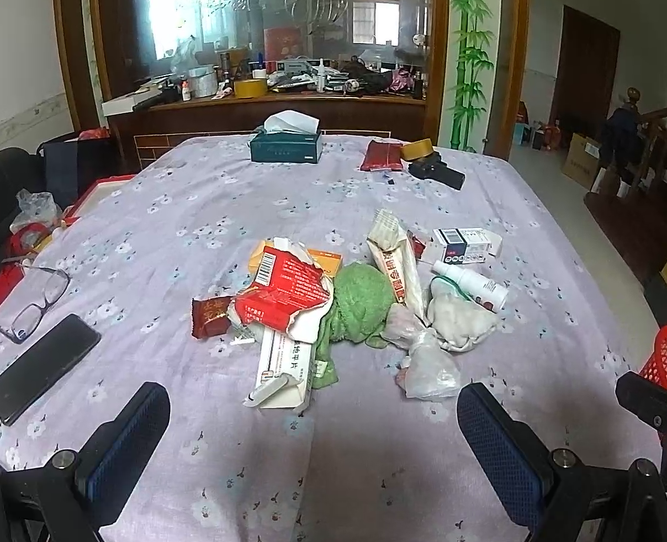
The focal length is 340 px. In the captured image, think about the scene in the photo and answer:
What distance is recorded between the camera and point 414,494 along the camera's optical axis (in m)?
0.206

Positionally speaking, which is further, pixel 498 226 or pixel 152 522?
pixel 498 226

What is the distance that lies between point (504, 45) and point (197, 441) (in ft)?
4.022

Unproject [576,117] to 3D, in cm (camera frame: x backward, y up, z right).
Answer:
(-340.5, 212.6, 333.5)

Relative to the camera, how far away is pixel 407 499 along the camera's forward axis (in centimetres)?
20.2

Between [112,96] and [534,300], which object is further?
[112,96]

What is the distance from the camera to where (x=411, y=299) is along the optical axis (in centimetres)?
31.4

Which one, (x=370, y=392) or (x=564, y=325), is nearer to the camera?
(x=370, y=392)

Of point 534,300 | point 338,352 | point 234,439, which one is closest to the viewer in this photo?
point 234,439

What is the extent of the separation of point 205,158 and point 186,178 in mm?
120

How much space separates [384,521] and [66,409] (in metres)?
0.303

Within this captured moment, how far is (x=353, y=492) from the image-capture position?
20.8cm

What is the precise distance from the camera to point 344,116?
957mm

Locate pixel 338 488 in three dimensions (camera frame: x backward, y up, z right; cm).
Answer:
(-21.0, -15.7, 0.5)

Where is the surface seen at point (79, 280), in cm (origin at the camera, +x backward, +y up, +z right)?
(-38.6, -1.0, -36.0)

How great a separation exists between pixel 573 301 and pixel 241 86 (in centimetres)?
101.7

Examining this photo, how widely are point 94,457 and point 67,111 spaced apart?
1715mm

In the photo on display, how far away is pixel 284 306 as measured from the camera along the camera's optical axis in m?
0.275

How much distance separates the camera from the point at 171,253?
43.6 cm

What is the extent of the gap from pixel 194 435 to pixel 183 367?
0.076 metres

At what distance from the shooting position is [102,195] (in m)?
0.977

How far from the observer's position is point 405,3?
2.721 feet

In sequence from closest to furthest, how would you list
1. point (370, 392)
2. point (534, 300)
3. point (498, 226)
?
point (370, 392), point (534, 300), point (498, 226)
